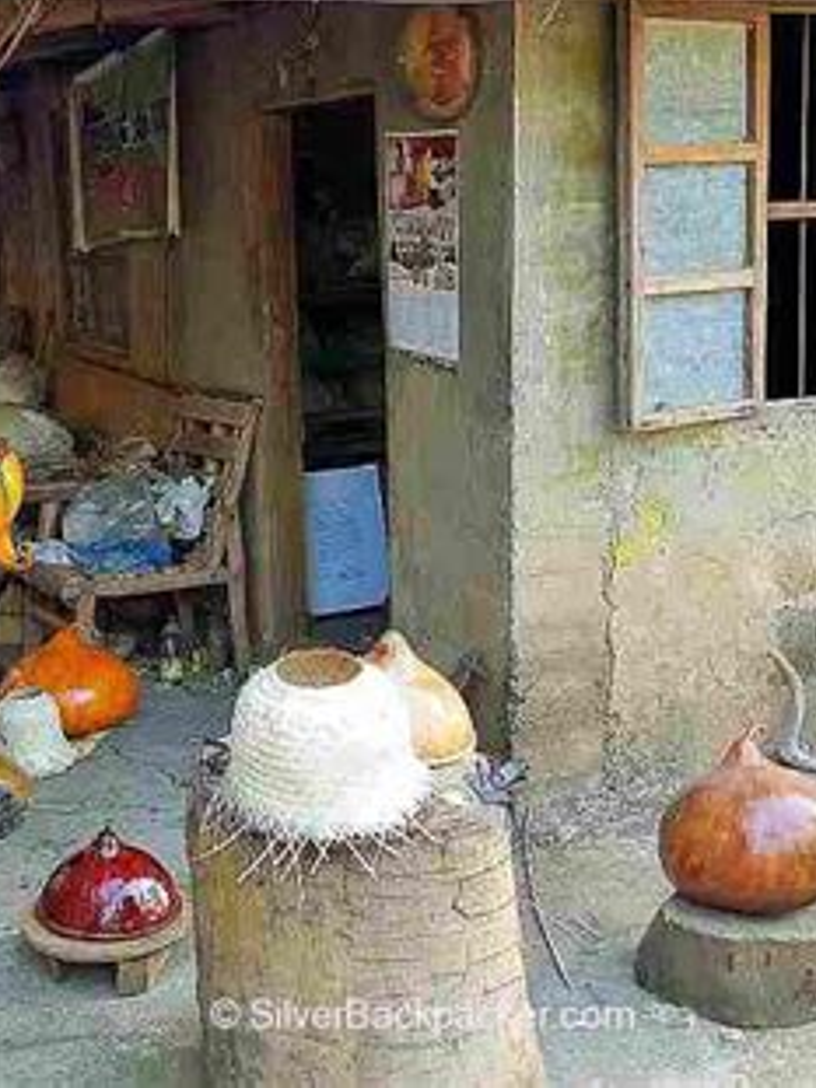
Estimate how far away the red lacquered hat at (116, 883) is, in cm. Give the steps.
Edges: (34, 902), (183, 902)
Physical span ≈ 36.6 cm
Span in pixels = 183 - 34 = 149 px
Focal length ≈ 1660 px
Distance = focal length · physical span / span in pixels = 1660 · 36.6 / 149 = 407.8 cm
